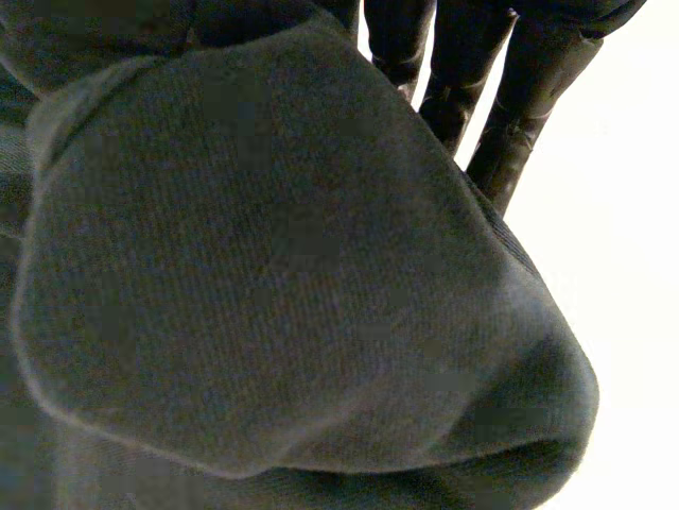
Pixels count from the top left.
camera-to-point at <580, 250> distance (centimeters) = 55.5
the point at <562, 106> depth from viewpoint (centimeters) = 64.7
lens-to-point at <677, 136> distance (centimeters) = 62.1
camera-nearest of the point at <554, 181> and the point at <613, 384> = point at <613, 384>
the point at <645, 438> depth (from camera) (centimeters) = 46.4
